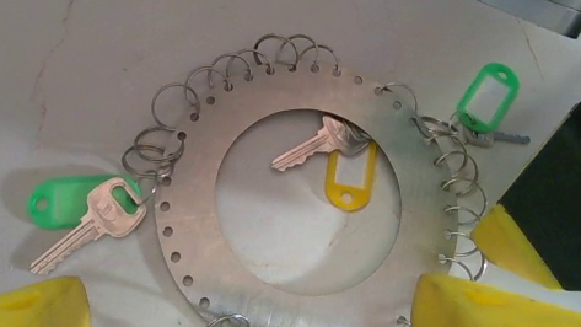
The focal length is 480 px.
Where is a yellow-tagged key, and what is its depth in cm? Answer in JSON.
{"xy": [349, 198], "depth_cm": 22.9}
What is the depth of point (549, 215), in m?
0.161
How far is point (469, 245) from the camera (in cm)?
22.5
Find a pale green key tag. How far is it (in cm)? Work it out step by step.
Location: (485, 102)
Edge pixels: (470, 86), (508, 109)
Span in the image = √((508 - 470)² + (109 - 86)²) = 44 px
Real span ≈ 2.3 cm
Depth = focal length × real span / span in the image = 480 × 2.3 / 44 = 25.1 cm
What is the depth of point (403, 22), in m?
0.272
